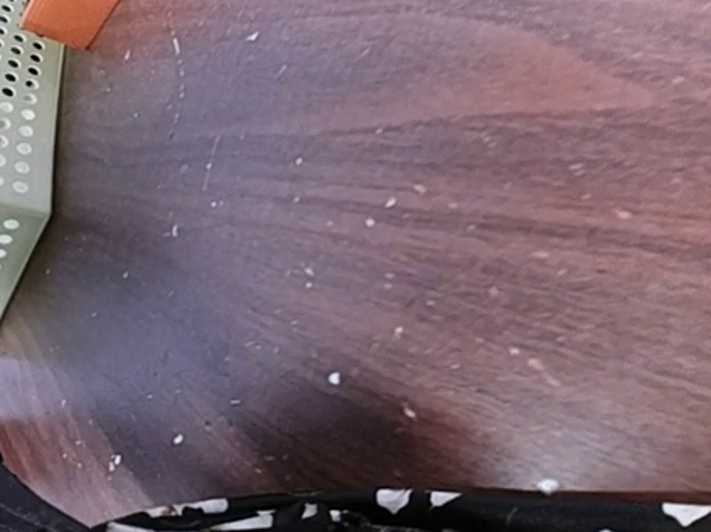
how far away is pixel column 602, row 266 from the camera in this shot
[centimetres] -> Approx. 8.9 centimetres.
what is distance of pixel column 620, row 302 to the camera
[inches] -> Approx. 3.4 inches.
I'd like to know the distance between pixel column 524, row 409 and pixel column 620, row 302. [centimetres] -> Approx. 2.5 centimetres.
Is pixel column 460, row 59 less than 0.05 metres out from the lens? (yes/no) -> No.
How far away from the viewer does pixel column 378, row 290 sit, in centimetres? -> Approx. 12.2 centimetres.
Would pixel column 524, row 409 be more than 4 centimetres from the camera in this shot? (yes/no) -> Yes.
